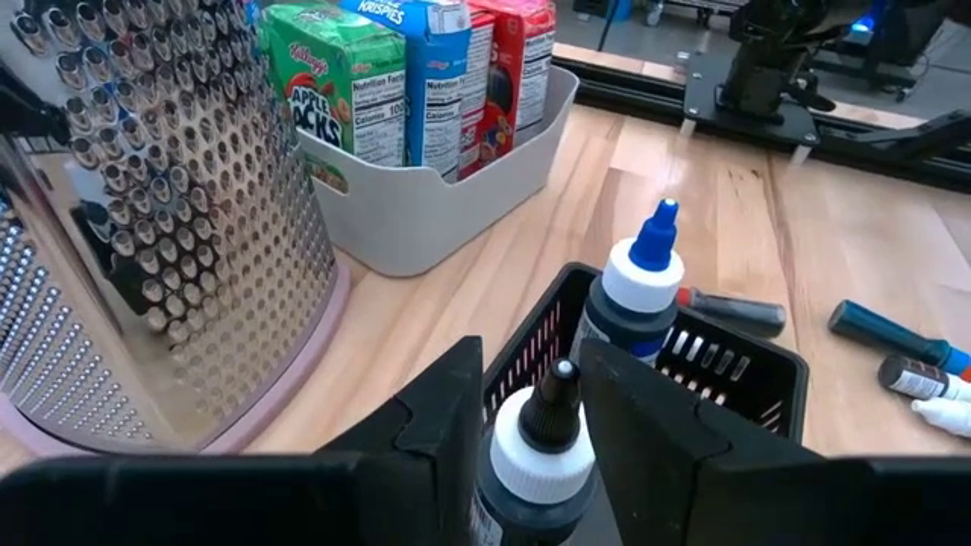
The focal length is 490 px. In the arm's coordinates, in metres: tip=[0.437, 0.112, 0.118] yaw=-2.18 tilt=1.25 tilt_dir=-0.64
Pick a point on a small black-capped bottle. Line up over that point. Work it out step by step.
Small black-capped bottle: at (534, 457)
Going straight down, the gripper lands at: (524, 410)
Offset right in the image: about 0.004 m
Offset up in the image: about -0.006 m
Image right, in the arm's axes = (cos(yaw), sin(yaw)) = (cos(-2.18), sin(-2.18)) = (-0.572, -0.820)
Image up, in the arm's axes = (-sin(yaw), cos(yaw)) = (0.820, -0.572)
Move = offset right * image right + offset up * image up = 0.004 * (-0.572, -0.820) + (-0.006) * (0.820, -0.572) = (-0.007, 0.000) m
Target = tip + move = (0.437, 0.112) + (-0.007, 0.000) = (0.430, 0.112) m
Distance to move = sqrt((-0.007)^2 + 0.000^2) = 0.007 m
Lined up before the move (within 0.02 m)? 0.007 < 0.02, so yes
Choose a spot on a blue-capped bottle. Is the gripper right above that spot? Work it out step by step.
Blue-capped bottle: at (637, 281)
Going straight down, the gripper lands at: (524, 410)
Offset right in the image: about 0.044 m
Offset up in the image: about 0.060 m
Image right, in the arm's axes = (cos(yaw), sin(yaw)) = (cos(-2.18), sin(-2.18)) = (-0.572, -0.820)
Image up, in the arm's axes = (-sin(yaw), cos(yaw)) = (0.820, -0.572)
Move = offset right * image right + offset up * image up = 0.044 * (-0.572, -0.820) + 0.060 * (0.820, -0.572) = (0.024, -0.070) m
Target = tip + move = (0.437, 0.112) + (0.024, -0.070) = (0.461, 0.042) m
Distance to move = sqrt(0.024^2 + (-0.070)^2) = 0.074 m
Lined up (within 0.02 m)? 0.074 >= 0.02, so no
